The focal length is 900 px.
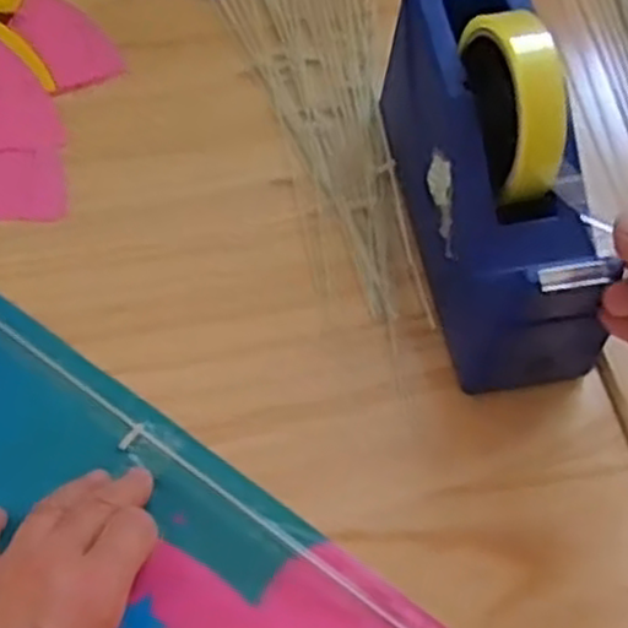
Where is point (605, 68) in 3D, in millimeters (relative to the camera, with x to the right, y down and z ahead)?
(177, -149, 591)

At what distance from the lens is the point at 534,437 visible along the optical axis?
47.4 centimetres

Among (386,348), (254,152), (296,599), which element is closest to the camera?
(296,599)

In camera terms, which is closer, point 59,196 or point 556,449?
point 556,449

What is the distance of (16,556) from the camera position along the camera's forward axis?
0.38 m

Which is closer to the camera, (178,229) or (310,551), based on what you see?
(310,551)

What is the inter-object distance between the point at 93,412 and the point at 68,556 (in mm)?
110

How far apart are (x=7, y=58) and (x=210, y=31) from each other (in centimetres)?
13.3

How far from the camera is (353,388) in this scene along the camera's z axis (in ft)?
1.61

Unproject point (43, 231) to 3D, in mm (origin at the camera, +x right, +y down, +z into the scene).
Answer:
(-162, -49, 533)

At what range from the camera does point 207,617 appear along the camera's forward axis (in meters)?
0.42

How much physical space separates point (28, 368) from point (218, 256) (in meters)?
0.13

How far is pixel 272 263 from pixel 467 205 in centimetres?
11.9

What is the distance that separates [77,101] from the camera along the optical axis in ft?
1.88

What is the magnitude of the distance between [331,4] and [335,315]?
230 millimetres

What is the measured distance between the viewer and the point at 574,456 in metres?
0.47

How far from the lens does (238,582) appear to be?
16.99 inches

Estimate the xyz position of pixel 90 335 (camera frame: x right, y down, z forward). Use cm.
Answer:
(-12.5, 1.2, 49.5)

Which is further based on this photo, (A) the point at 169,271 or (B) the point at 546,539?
(A) the point at 169,271

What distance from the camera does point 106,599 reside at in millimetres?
354

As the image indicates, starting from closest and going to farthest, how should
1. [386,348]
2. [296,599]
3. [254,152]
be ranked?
[296,599]
[386,348]
[254,152]

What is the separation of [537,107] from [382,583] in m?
0.23

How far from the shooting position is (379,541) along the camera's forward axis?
1.464 feet
